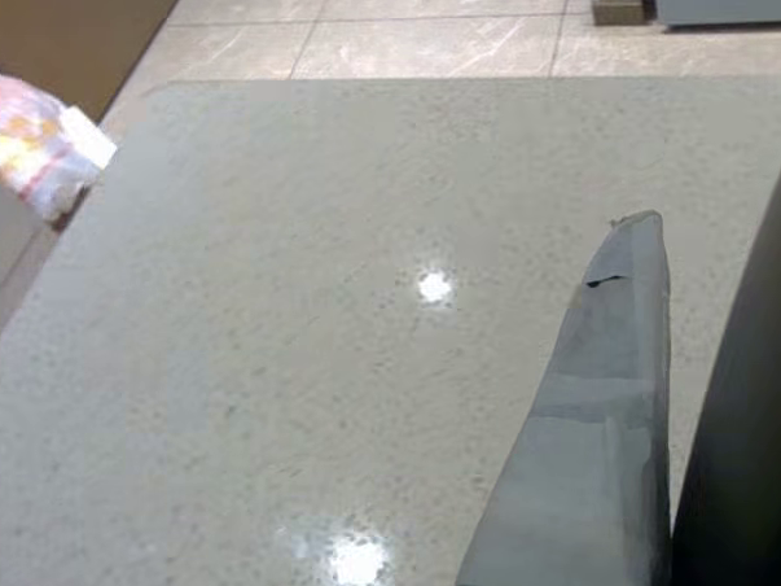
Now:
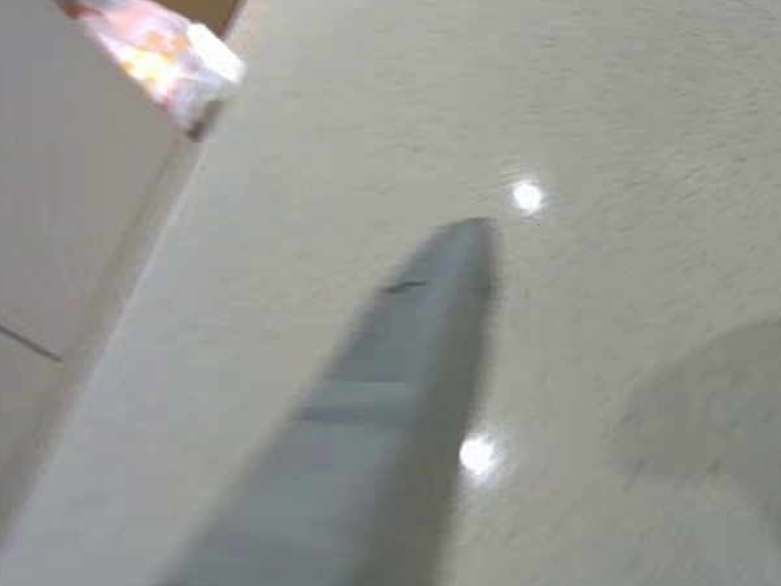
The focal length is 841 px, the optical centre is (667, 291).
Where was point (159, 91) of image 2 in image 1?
[20, 179]
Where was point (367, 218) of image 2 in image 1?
[167, 497]
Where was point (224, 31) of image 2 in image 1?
[104, 113]
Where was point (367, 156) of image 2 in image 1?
[177, 411]
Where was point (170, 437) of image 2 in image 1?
out of view
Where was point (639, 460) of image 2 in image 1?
out of view
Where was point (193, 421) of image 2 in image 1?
out of view
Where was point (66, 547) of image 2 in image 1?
out of view
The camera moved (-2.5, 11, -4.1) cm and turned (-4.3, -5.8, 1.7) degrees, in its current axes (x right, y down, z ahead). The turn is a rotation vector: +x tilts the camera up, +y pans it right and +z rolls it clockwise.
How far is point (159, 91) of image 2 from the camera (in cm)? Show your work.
Same point in image 1: (20, 179)
Lens distortion: too large to triangulate
Depth ≈ 168.8 cm
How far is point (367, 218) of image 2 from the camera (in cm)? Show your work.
Same point in image 1: (167, 497)
Lens distortion: small
Corrected for the turn = (167, 497) rotated by (4.3, 5.8, -1.7) degrees = (287, 435)
Shift in y = 435 - 218 = 217 px
Pixels from centre = 435 - 291 = 144 px
Depth = (focal length · move down - pixels from centre · move ahead) / shift = (841 · 11 - 144 · (-4.1)) / 217 = (9251 - (-590.4)) / 217 = 9841.4 / 217 = 45.4 cm
